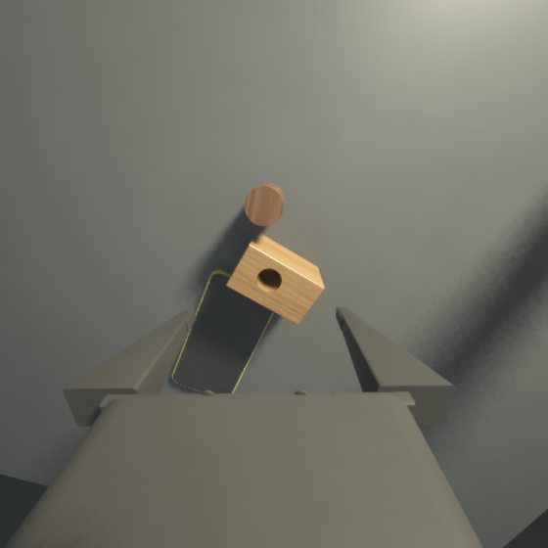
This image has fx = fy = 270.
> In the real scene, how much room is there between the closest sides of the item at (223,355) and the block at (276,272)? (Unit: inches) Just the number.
0.2
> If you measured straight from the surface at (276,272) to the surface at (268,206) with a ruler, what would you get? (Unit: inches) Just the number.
2.6
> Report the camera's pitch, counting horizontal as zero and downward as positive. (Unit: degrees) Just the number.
69
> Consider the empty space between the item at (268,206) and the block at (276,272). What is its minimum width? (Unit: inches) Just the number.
0.6
